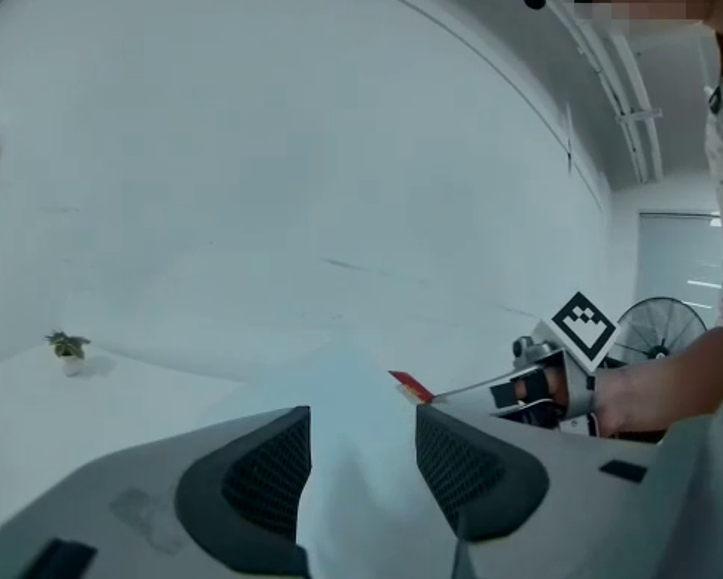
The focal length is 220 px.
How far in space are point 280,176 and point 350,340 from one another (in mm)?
438

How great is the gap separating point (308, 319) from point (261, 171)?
1.188 feet

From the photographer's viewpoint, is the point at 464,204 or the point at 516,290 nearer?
the point at 464,204

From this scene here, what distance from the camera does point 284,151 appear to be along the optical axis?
46.3 centimetres

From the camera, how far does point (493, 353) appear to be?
82.9 cm

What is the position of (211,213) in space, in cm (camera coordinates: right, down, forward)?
(-32.4, -16.7, 42.5)

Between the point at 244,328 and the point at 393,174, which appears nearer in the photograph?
the point at 244,328

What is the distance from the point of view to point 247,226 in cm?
45.9

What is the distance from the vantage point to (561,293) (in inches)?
41.55

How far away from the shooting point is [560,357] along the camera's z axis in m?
0.15

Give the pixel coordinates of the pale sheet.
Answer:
(359,485)

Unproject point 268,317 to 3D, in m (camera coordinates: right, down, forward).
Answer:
(-0.217, 0.065, 0.498)

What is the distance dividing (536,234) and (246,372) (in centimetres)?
123.8

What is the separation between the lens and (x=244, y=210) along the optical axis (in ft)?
1.48

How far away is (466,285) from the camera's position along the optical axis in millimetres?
717

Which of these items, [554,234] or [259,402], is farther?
[554,234]

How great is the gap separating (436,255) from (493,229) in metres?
0.29

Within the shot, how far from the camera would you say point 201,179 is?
15.93 inches
